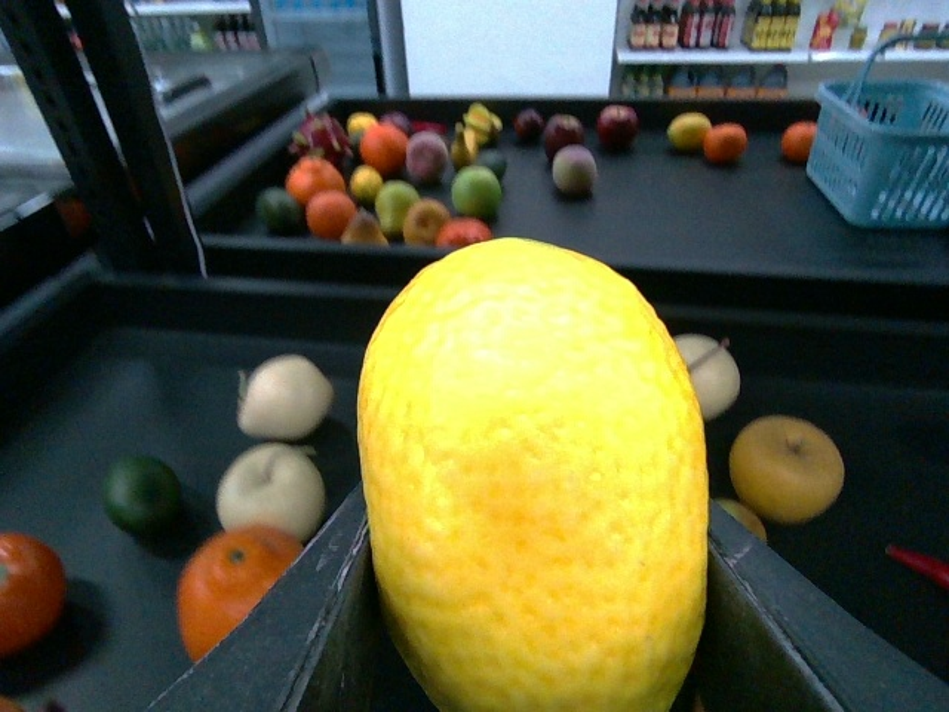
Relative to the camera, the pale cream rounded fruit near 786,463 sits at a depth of 475 millimetres.
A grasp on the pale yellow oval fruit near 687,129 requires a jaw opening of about 76 millimetres.
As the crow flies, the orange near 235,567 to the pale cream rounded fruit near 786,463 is 421 millimetres.
